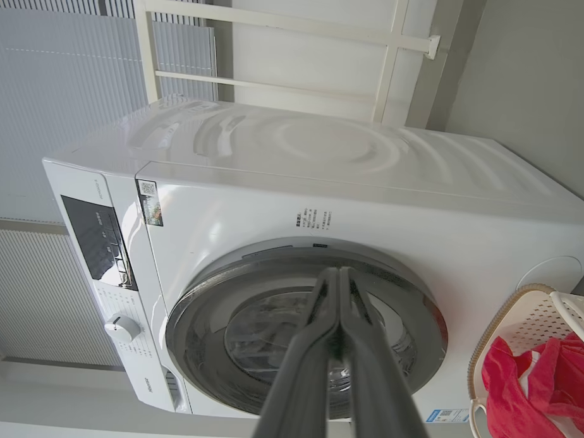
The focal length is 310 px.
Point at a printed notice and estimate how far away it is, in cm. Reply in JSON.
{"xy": [314, 219], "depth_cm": 44.0}
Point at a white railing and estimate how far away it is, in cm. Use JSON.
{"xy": [390, 38], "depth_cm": 115.9}
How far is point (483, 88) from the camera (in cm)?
93.4
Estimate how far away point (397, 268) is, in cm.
45.3
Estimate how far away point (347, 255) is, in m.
0.427
